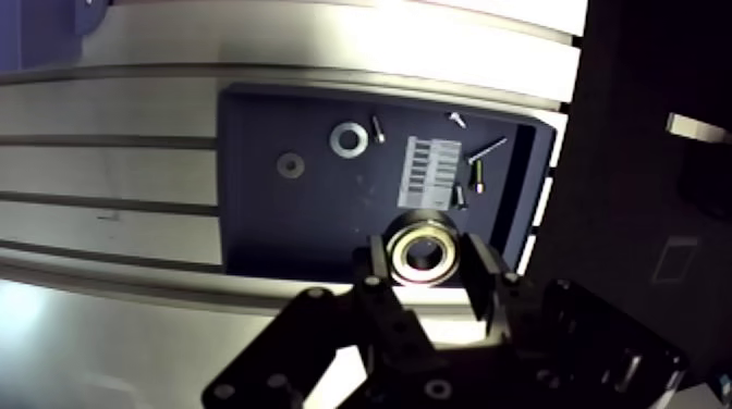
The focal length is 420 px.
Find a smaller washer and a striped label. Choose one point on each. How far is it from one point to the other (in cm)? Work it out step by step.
Smaller washer: pixel (291, 165), depth ≈ 26.9 cm
Striped label: pixel (430, 172), depth ≈ 27.5 cm
Difference in the image plane ≈ 9.2 cm
Depth difference = 27.5 − 26.9 = 0.6 cm
Total distance = √(difference in the image plane² + depth difference²) = √(9.2² + 0.6²) = 9.2 cm
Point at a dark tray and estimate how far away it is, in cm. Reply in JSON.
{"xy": [273, 230], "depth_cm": 28.8}
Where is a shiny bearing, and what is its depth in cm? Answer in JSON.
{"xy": [427, 252], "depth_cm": 18.4}
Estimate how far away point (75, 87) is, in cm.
24.0
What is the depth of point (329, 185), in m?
0.276
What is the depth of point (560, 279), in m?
1.505
